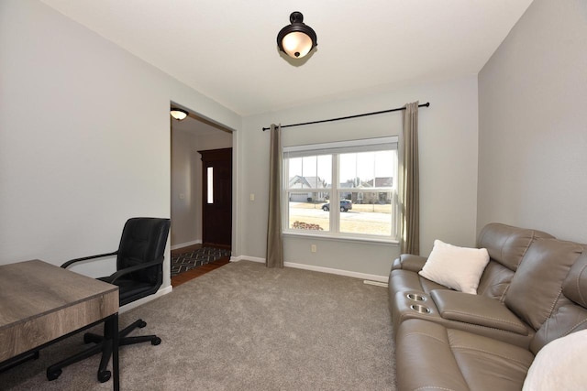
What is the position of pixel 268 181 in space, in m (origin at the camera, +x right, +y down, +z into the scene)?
(-0.45, -0.25, 3.87)

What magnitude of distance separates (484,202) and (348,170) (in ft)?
5.54

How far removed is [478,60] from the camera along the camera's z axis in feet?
7.93

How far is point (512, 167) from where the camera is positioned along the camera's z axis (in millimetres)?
1980

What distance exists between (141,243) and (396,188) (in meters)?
3.08

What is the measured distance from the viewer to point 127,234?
2.02 m

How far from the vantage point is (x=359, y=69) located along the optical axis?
2590 millimetres

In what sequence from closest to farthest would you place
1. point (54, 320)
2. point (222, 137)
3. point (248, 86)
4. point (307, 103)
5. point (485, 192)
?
point (54, 320) < point (485, 192) < point (248, 86) < point (307, 103) < point (222, 137)

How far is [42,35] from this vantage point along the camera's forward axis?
1739mm

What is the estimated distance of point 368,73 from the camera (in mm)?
2684

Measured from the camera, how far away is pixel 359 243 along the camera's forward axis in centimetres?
325

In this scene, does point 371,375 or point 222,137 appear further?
point 222,137

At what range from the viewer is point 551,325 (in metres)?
1.08

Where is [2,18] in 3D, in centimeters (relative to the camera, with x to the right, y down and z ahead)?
(-208, -126, 155)

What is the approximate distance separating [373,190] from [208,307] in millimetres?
2635

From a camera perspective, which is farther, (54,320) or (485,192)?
(485,192)

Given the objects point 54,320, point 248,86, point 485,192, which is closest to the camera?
point 54,320

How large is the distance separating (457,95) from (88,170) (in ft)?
13.7

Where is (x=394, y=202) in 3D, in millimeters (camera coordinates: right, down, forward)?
(1456, 105, 3117)

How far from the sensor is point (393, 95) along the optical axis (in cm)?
305

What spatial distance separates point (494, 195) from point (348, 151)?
178 cm

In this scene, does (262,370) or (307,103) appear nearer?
(262,370)

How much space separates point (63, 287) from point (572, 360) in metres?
2.16
